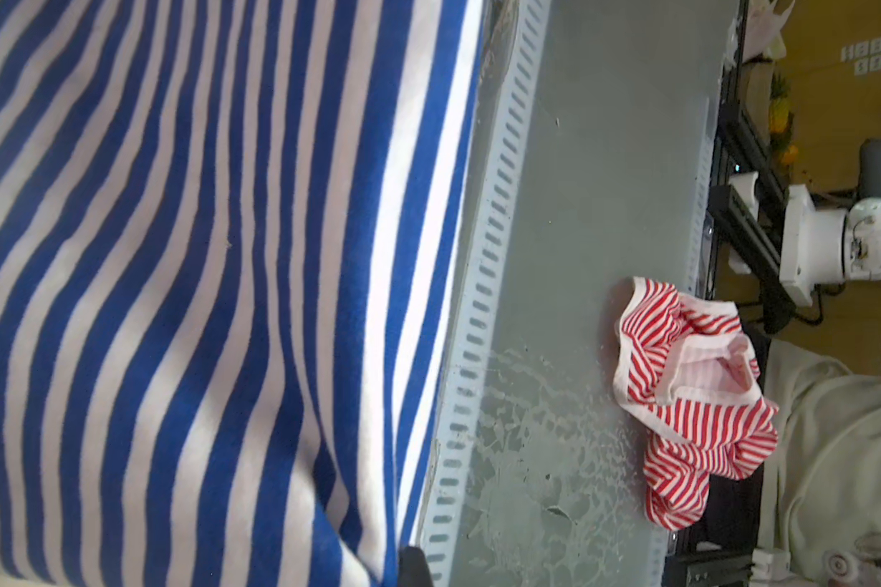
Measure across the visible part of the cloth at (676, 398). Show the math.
True size ~ 13.5 cm
Edges: (628, 411), (756, 377)
Size in the image = sqrt((756 - 628)**2 + (411 - 377)**2) = 132 px
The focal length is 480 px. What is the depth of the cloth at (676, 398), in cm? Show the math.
Distance from the camera = focal length * true size / size in the image = 480 * 13.5 / 132 = 49.1 cm
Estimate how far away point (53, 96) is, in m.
0.115
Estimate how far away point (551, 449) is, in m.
0.387
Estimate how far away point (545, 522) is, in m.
0.385
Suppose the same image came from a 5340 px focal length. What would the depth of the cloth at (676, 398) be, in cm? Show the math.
Distance from the camera = focal length * true size / size in the image = 5340 * 13.5 / 132 = 546.1 cm
